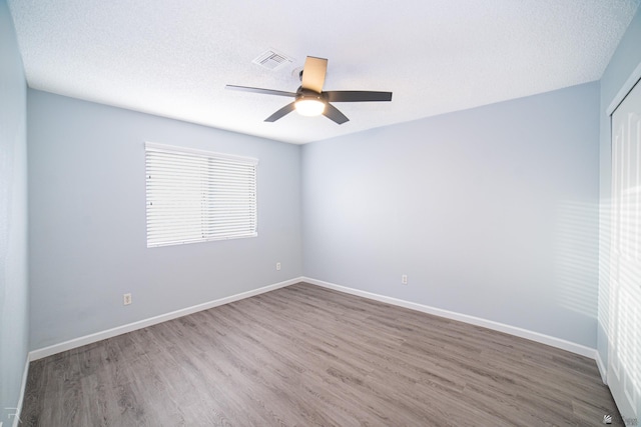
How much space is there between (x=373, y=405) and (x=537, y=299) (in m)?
2.13

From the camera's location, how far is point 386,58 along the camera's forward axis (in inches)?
79.3

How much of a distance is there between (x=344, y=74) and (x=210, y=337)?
3.04 meters

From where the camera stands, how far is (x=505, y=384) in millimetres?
2041

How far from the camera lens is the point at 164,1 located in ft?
4.77

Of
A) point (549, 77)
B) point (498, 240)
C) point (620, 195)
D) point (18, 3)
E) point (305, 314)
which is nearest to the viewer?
point (18, 3)

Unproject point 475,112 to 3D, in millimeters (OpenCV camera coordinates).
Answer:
(1839, -1202, 3031)

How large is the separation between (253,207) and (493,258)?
11.4 ft

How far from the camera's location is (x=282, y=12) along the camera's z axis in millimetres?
1542

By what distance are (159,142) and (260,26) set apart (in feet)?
7.52

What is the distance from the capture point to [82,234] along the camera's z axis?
2.70m

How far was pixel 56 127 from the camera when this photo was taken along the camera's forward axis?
2566mm

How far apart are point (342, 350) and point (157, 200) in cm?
283

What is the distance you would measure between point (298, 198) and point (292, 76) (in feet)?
9.50

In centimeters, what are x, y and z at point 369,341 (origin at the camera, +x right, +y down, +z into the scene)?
(52, 137, 273)

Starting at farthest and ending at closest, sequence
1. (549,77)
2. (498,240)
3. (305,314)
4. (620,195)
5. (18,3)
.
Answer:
(305,314) > (498,240) > (549,77) > (620,195) > (18,3)

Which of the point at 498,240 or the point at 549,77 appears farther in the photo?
the point at 498,240

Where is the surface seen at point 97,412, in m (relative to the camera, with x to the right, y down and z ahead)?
(-1.58, 1.41, 1.81)

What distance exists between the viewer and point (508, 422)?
168 cm

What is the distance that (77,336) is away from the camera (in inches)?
104

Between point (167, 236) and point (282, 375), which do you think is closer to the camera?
point (282, 375)

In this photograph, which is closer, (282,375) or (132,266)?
(282,375)

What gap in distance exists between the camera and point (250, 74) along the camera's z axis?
7.34 ft
